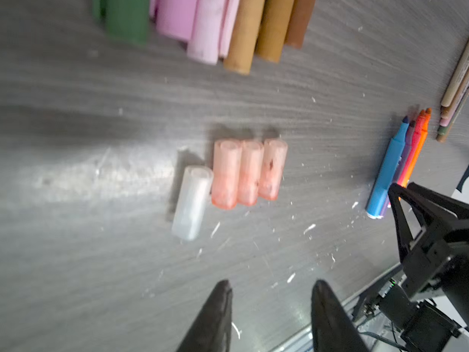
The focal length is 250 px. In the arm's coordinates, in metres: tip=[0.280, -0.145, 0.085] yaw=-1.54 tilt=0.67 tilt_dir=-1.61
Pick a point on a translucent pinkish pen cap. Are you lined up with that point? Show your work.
Translucent pinkish pen cap: at (274, 145)
Spot straight below the gripper: (198, 209)
Error right in the picture ≈ 0.055 m
Error up in the picture ≈ 0.017 m
Picture right, in the arm's axes = (cos(yaw), sin(yaw)) = (cos(-1.54), sin(-1.54)) = (0.031, -1.000)
Picture up, in the arm's axes = (-sin(yaw), cos(yaw)) = (1.000, 0.031)
Move = error right × picture right + error up × picture up = 0.055 × (0.031, -1.000) + 0.017 × (1.000, 0.031) = (0.019, -0.054) m
Target = tip + move = (0.280, -0.145) + (0.019, -0.054) = (0.299, -0.199) m
Length of the move = √(0.019² + (-0.054)²) = 0.057 m
Lined up (within 0.02 m)? 0.057 ≥ 0.02, so no
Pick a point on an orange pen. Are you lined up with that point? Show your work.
Orange pen: at (426, 114)
Spot straight below the gripper: (198, 209)
Error right in the picture ≈ 0.281 m
Error up in the picture ≈ -0.017 m, after correcting for the viewing angle (in raw pixels, the point is above the landing spot)
Picture right, in the arm's axes = (cos(yaw), sin(yaw)) = (cos(-1.54), sin(-1.54)) = (0.031, -1.000)
Picture up, in the arm's axes = (-sin(yaw), cos(yaw)) = (1.000, 0.031)
Move = error right × picture right + error up × picture up = 0.281 × (0.031, -1.000) + (-0.017) × (1.000, 0.031) = (-0.008, -0.282) m
Target = tip + move = (0.280, -0.145) + (-0.008, -0.282) = (0.272, -0.427) m
Length of the move = √((-0.008)² + (-0.282)²) = 0.282 m
Lined up (within 0.02 m)? 0.282 ≥ 0.02, so no
